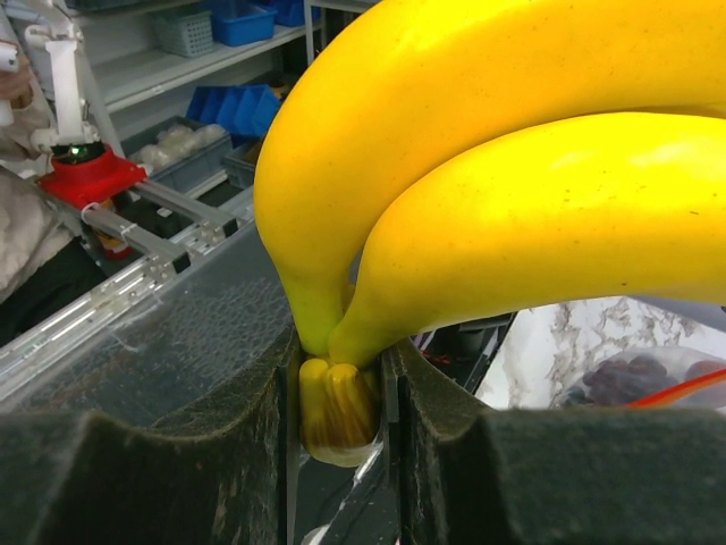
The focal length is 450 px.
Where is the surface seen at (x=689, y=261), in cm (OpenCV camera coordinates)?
(6.0, -0.2, 8.1)

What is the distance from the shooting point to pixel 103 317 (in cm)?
67.4

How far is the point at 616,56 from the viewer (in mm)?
75

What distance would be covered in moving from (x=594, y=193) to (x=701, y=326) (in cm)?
75.1

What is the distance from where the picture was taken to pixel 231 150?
7.649ft

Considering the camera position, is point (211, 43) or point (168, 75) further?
point (211, 43)

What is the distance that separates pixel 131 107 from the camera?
219.4 centimetres

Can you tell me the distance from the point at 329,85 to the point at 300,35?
266.5 cm

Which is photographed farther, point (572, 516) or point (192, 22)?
point (192, 22)

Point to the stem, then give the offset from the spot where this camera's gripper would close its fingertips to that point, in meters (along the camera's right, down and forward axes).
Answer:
(338, 402), offset (0.000, 0.016, -0.028)

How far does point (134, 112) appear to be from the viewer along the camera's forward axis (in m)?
2.221

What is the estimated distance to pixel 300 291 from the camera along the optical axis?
0.387ft

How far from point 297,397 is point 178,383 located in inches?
21.35

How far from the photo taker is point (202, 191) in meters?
2.230

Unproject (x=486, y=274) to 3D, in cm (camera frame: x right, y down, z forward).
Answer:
(2.5, 0.0, 9.1)

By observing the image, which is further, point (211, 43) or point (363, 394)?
point (211, 43)

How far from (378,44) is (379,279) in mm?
48

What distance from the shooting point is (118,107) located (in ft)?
5.621
